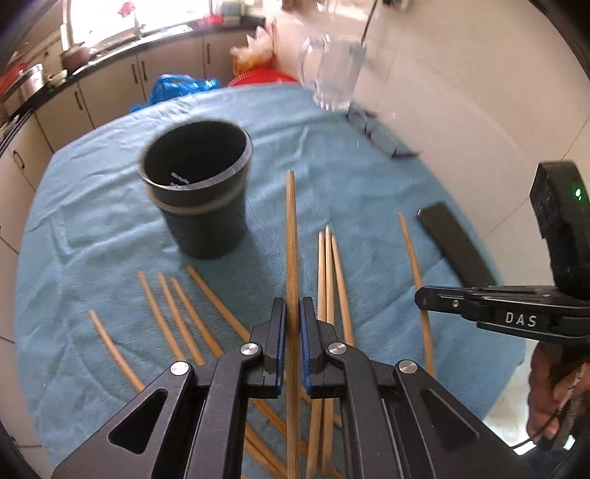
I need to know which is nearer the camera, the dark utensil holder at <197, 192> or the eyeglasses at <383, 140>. The dark utensil holder.
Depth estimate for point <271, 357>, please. 3.0 inches.
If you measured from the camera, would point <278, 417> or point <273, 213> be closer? Point <278, 417>.
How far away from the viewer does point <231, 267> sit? 8.0 inches.
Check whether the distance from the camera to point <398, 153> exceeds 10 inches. Yes.
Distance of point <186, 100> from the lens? 13.7 inches.
